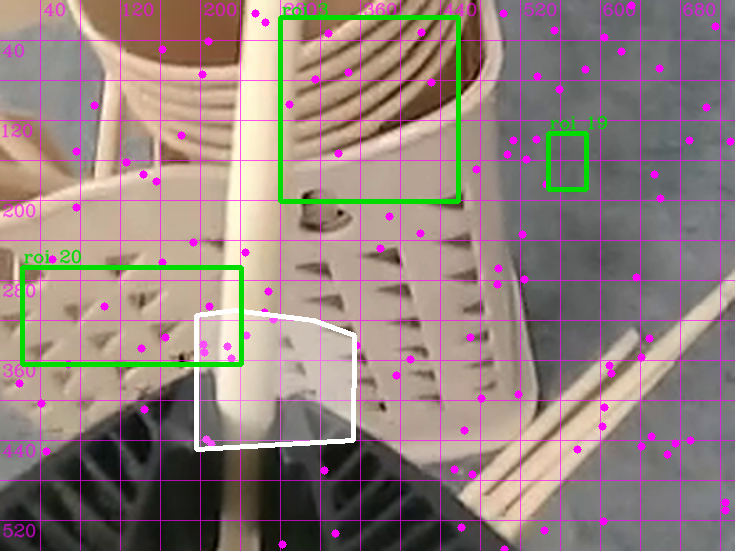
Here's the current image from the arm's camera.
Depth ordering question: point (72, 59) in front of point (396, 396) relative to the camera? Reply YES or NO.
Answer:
NO.
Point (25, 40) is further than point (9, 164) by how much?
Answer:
164 millimeters.
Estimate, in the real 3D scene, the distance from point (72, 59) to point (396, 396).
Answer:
219 millimeters.
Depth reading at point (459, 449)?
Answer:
354 millimeters.
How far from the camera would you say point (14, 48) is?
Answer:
471 millimeters.
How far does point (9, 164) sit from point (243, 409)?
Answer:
201 millimeters.
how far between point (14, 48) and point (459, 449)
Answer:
250 millimeters.
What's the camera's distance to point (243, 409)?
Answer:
129 millimeters.
